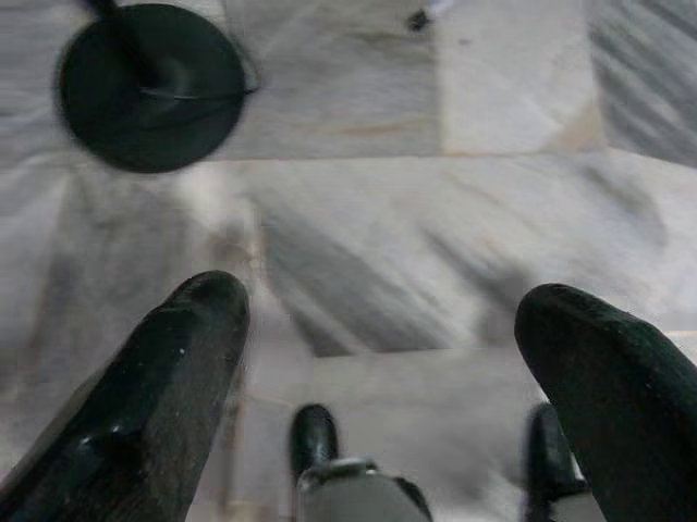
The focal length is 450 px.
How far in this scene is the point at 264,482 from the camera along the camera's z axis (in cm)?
60.5

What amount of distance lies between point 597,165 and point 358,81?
1.435 feet

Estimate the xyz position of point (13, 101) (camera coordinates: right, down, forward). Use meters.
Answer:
(-0.593, -0.271, 0.766)

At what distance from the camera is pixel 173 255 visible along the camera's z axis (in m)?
0.669

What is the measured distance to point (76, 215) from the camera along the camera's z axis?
683 mm

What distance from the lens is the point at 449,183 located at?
728 millimetres

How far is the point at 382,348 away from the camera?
661mm

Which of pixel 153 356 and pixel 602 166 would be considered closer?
pixel 153 356

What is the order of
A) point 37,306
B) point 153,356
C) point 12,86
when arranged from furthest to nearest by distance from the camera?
point 12,86, point 37,306, point 153,356

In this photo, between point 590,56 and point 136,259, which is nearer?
point 136,259

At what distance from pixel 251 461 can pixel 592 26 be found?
3.114 ft

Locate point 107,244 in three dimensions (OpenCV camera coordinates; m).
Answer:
(-0.376, -0.022, 0.670)

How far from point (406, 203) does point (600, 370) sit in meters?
0.652

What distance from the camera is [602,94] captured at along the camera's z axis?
0.801 m

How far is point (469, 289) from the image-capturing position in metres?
0.690

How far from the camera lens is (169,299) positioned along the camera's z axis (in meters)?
0.082

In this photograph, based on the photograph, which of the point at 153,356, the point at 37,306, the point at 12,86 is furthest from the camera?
the point at 12,86

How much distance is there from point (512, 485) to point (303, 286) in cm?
41.2

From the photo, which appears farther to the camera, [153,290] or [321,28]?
[321,28]

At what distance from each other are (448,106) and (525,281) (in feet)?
1.070

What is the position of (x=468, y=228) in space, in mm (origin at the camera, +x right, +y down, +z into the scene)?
(181, -47, 711)

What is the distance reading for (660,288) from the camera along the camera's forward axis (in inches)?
28.15

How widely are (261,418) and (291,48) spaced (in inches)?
24.59
